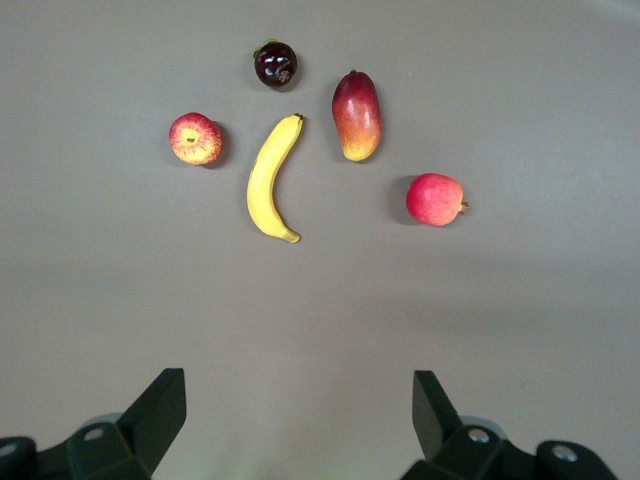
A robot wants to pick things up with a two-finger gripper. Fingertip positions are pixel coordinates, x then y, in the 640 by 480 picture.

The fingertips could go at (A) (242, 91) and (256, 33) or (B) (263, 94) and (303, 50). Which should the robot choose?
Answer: B

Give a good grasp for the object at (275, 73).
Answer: [[253, 80], [300, 50]]

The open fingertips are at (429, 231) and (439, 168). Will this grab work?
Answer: Yes

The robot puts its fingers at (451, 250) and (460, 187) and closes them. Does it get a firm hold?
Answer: No

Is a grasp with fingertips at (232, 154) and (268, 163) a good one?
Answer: No

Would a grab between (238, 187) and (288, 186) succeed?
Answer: Yes

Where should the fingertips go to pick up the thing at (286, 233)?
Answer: [[245, 177], [284, 179]]

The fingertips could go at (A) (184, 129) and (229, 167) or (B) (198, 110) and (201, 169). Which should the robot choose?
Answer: B

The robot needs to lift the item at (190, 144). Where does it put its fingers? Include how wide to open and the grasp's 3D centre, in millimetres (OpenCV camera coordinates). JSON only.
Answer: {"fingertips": [[191, 170], [207, 110]], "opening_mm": 90, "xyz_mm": [-181, -152, 565]}

